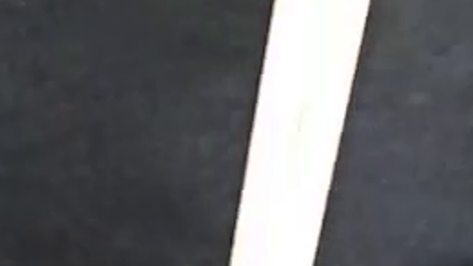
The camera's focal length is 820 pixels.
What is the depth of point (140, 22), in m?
0.10
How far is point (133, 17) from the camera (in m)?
0.10
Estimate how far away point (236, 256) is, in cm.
11.5
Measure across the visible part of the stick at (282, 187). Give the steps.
Real size: about 1.1 cm
Edge pixels: (244, 181), (327, 195)
Apparent size = sqrt((327 - 244)^2 + (195 - 181)^2) = 84 px
